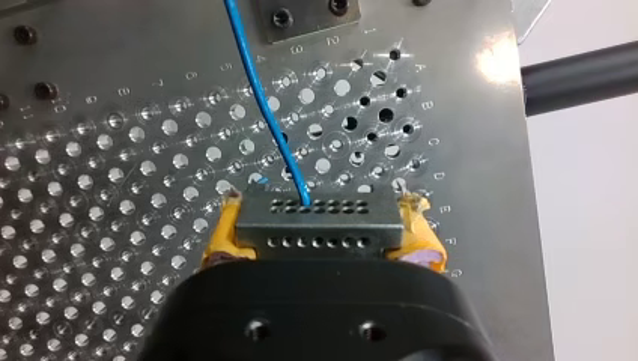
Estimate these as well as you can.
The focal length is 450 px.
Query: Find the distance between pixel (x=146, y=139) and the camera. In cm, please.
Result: approx. 26.0 cm
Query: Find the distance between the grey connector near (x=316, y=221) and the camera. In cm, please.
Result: approx. 11.6 cm
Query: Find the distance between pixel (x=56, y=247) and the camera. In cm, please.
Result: approx. 28.0 cm
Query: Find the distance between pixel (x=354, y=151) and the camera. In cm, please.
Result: approx. 25.3 cm
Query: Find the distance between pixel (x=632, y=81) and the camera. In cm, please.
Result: approx. 26.1 cm
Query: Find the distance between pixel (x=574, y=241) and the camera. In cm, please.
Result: approx. 28.5 cm
